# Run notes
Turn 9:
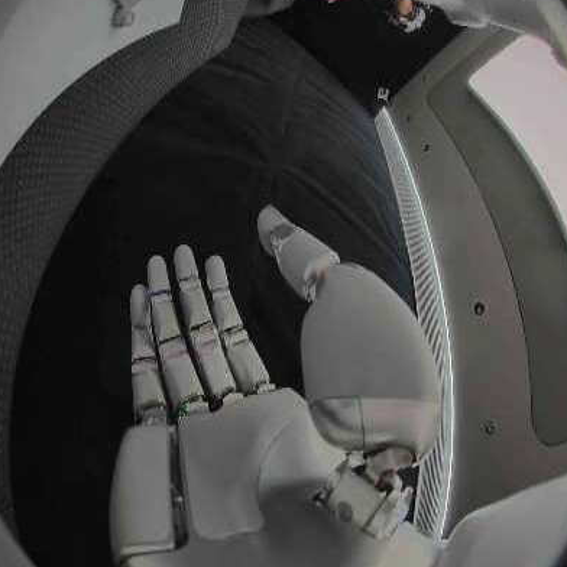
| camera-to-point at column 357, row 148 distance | 1.59m |
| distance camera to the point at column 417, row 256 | 1.48m |
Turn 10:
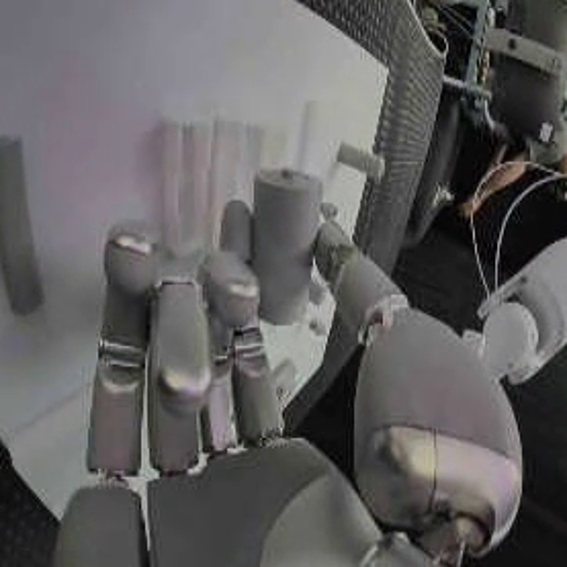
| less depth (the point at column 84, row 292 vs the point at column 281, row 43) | the point at column 84, row 292 |
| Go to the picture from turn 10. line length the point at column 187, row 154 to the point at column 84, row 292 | 0.07m |
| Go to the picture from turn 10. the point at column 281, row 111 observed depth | 0.17m |
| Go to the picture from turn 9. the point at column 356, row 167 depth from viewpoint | 1.45m |
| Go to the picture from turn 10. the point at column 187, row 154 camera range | 0.12m |
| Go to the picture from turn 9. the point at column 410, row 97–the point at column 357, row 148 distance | 1.38m |
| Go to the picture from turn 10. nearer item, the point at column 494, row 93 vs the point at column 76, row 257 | the point at column 76, row 257 |
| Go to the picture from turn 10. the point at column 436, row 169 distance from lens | 1.21m |
